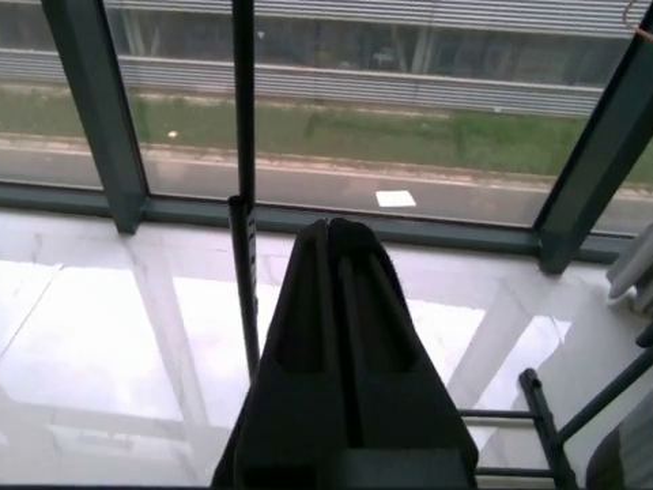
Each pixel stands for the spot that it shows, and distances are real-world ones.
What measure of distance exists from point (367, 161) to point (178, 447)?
1030 millimetres

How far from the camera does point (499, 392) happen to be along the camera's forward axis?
1.252 meters

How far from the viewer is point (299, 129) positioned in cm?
143.5

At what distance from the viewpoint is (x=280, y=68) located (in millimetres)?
1284

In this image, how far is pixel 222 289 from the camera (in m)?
1.411

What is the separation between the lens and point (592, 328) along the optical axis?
144.8cm

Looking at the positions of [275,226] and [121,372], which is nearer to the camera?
[121,372]

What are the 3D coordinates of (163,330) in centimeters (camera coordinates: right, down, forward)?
(-48.3, 25.3, 128.0)

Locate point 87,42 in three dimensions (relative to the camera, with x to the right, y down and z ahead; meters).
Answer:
(-0.639, -0.542, 1.134)

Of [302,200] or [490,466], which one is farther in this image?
[302,200]

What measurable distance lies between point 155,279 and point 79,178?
541 millimetres

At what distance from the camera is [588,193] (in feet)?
4.538

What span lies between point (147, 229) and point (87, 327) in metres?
0.434

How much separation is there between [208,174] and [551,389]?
1.274 metres

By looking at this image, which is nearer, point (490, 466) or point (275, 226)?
point (490, 466)

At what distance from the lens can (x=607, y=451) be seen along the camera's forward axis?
40.55 inches

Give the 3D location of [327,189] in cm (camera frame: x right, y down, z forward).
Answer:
(-0.2, -19.8, 161.2)

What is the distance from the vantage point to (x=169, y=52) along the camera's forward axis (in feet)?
4.124

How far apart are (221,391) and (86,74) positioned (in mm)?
933

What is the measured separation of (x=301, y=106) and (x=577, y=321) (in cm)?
109.7

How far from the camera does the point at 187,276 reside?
1433mm
